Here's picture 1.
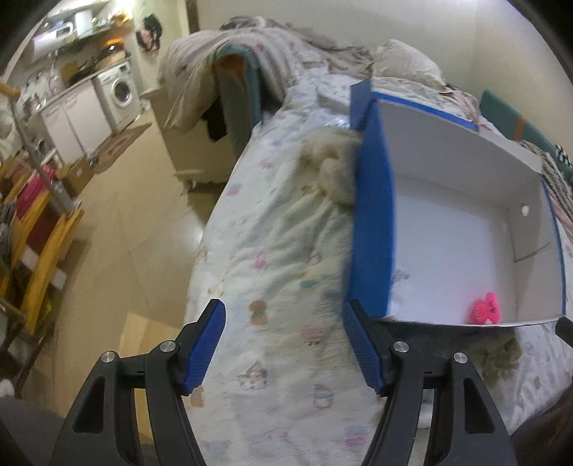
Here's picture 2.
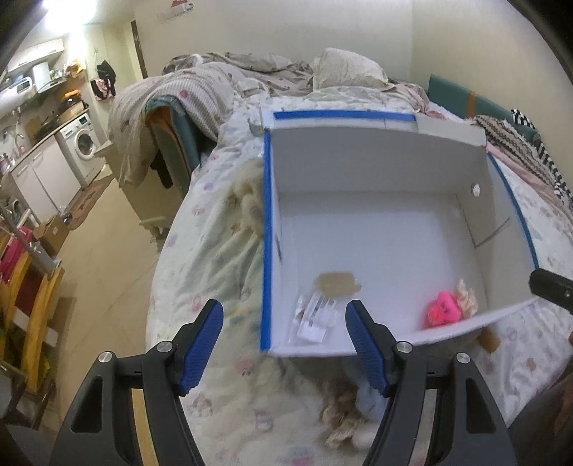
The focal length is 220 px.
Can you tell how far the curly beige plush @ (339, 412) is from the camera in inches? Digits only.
7.0
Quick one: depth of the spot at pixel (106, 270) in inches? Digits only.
37.4
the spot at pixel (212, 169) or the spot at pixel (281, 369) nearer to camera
spot at pixel (281, 369)
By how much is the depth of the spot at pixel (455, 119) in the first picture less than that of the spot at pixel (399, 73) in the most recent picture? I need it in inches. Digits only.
34.5
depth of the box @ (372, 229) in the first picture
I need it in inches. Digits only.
7.6
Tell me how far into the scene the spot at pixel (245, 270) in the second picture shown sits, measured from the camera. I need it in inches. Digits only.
12.0
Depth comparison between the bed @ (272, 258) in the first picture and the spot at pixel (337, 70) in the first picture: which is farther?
spot at pixel (337, 70) in the first picture
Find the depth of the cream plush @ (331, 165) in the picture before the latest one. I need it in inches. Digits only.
11.5
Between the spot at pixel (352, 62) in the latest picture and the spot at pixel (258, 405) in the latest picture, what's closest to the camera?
spot at pixel (258, 405) in the latest picture
